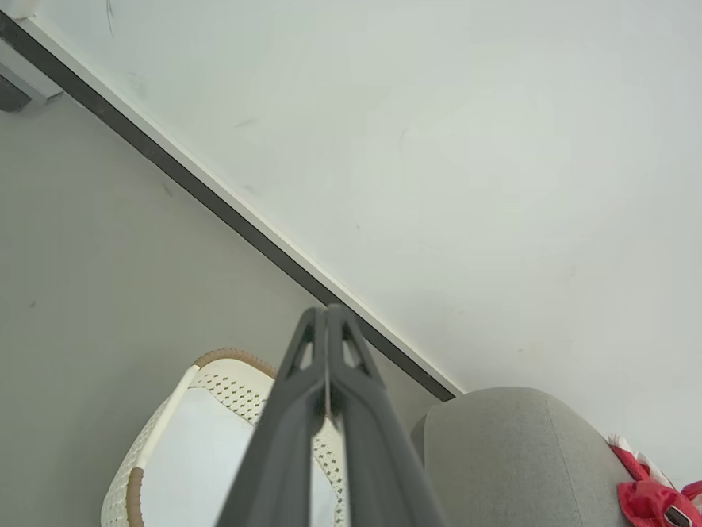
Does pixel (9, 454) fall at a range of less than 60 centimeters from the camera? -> yes
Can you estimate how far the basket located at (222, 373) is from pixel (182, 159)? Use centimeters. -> around 44.2 centimeters
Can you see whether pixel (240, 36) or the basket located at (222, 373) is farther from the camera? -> pixel (240, 36)
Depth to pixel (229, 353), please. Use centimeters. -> around 44.0 centimeters
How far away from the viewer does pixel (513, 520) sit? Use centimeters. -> around 51.1 centimeters
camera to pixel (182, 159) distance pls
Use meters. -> around 0.711 meters
